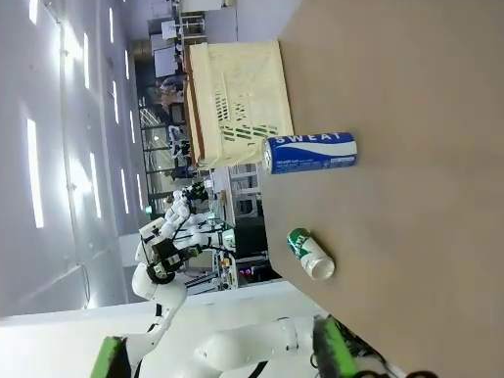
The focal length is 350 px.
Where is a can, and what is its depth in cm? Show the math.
Pixel: (298, 153)
Endpoints: (308, 135), (311, 170)
Apparent size = √((311 − 308)² + (170 − 135)²) = 35 px
True size ≈ 4.9 cm
Depth = focal length × true size / apparent size = 350 × 4.9 / 35 = 49.0 cm
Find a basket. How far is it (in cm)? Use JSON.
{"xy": [238, 77], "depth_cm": 68.7}
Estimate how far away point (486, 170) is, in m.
0.239
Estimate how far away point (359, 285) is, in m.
0.526
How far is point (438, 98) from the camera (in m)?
0.280
